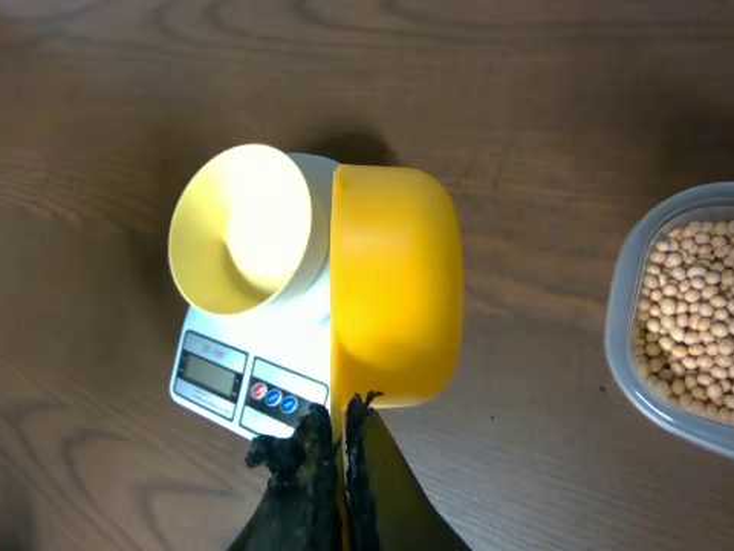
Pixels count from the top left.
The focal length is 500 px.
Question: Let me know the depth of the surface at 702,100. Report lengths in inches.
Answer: 12.4 inches

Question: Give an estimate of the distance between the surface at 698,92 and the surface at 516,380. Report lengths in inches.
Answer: 8.1 inches

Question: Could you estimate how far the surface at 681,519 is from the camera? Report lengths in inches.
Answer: 10.9 inches

